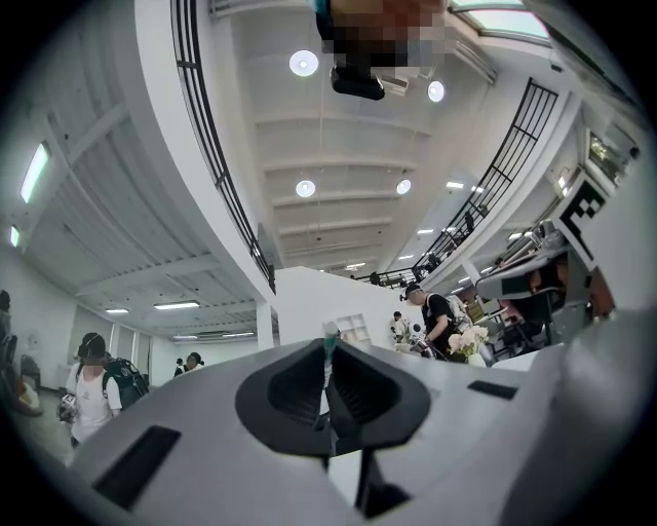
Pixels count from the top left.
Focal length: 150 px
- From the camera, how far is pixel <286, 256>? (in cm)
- about 850.1 cm
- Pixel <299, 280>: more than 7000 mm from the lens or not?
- no
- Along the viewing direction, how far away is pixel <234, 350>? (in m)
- about 5.370 m
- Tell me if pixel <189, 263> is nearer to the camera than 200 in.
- yes
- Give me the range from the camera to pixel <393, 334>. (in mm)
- about 3760 mm
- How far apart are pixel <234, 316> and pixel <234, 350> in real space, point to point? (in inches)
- about 87.0 in
